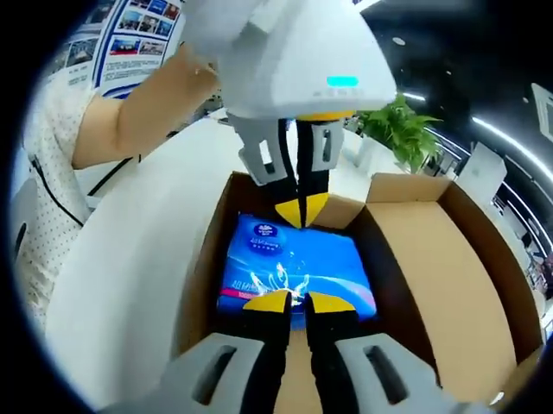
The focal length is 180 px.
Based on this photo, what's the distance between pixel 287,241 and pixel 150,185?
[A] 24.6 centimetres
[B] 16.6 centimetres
[A]
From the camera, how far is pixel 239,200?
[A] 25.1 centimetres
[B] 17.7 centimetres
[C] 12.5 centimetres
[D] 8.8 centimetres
[B]
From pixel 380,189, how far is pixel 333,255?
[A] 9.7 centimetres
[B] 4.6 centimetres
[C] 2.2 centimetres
[A]
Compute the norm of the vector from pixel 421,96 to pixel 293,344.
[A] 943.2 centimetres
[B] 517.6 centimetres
[B]
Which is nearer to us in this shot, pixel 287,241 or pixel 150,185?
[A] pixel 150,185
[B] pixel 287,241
[B]
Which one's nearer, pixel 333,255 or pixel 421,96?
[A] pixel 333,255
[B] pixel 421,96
[A]
